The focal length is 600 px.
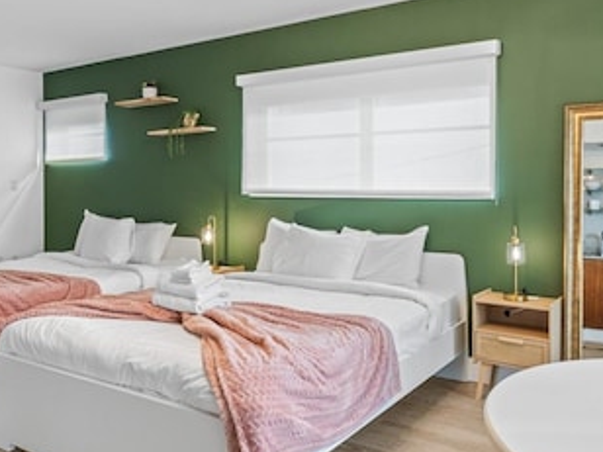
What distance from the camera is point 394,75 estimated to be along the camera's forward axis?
13.4 feet

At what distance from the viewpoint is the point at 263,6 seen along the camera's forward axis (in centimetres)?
415

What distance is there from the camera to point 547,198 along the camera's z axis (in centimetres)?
367

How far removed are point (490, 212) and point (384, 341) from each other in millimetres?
1458

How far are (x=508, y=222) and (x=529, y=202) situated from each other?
18cm

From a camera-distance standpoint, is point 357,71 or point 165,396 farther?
point 357,71

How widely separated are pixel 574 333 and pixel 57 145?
516cm

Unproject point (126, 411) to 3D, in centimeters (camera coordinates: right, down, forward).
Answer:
(-68, 72, 232)

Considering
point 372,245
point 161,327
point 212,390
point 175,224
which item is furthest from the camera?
point 175,224

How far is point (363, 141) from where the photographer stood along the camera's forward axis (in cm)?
428

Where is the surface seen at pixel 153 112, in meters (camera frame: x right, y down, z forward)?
(-1.37, -1.05, 5.43)

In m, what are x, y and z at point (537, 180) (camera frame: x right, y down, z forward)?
(1.42, -0.28, 3.70)

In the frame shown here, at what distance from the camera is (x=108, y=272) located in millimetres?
4602

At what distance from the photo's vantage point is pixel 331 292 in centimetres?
365

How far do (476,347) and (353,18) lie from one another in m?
2.39

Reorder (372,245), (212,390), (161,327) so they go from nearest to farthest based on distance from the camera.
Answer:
(212,390) < (161,327) < (372,245)

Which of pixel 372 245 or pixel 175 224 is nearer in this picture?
pixel 372 245

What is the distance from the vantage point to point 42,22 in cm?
445

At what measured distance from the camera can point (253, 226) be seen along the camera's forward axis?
15.9 feet

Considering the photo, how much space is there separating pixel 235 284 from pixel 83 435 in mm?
1546

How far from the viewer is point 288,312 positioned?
9.49 ft

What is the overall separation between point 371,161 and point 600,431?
126 inches
